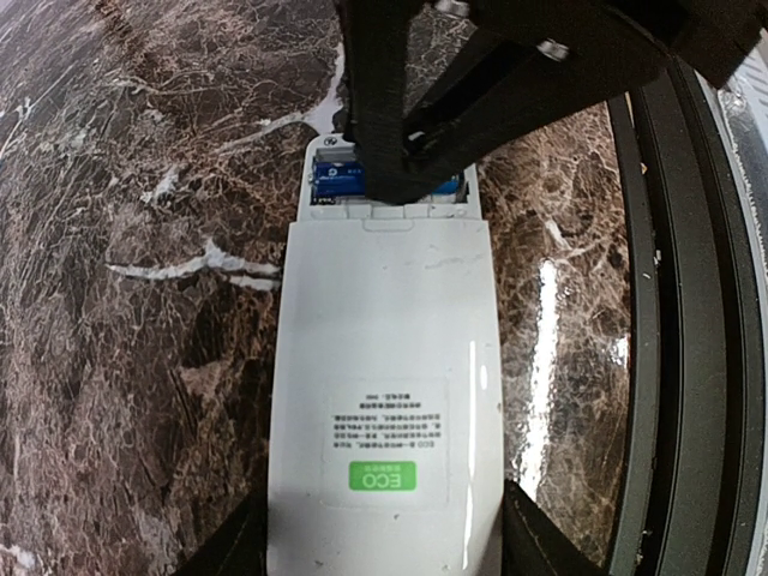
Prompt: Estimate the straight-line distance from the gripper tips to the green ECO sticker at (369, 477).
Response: The gap is 1.5 cm.

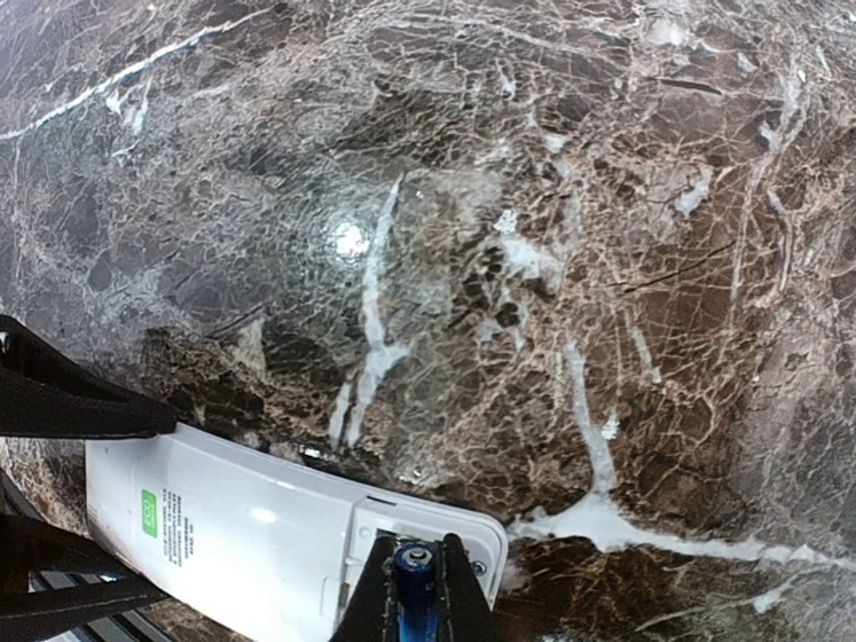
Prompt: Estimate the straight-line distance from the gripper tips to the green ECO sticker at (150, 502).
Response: The gap is 8.1 cm.

